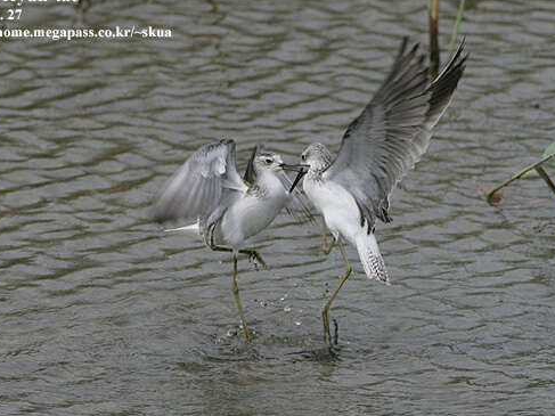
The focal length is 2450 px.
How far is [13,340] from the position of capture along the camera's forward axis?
13515 millimetres

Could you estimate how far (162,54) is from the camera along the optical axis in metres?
21.8

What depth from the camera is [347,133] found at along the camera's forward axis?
12608mm

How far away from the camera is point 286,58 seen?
2164cm

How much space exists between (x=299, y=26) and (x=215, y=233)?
889cm

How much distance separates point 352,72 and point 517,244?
534 centimetres

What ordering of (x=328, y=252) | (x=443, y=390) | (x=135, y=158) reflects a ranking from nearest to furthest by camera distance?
(x=443, y=390) < (x=328, y=252) < (x=135, y=158)

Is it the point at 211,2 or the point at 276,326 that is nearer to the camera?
the point at 276,326

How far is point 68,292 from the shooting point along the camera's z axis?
582 inches

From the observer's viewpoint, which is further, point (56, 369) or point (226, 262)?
point (226, 262)

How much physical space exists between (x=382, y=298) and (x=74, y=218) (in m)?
2.65

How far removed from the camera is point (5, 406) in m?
12.1

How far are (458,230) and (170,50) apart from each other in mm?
6014

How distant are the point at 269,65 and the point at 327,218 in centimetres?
785

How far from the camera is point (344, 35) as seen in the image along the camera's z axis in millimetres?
22606

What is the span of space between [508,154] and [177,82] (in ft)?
11.3

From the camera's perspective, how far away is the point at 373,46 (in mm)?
22184

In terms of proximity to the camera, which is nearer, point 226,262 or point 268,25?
point 226,262

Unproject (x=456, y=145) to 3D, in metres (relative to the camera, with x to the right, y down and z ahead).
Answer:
(1.38, -0.48, 18.95)

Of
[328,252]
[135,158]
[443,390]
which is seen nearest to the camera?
[443,390]

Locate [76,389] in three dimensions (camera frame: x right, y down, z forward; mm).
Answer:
(-1024, 925, 12513)

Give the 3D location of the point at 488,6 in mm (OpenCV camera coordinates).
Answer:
(2071, -1982, 24069)

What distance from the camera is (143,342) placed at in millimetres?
13722
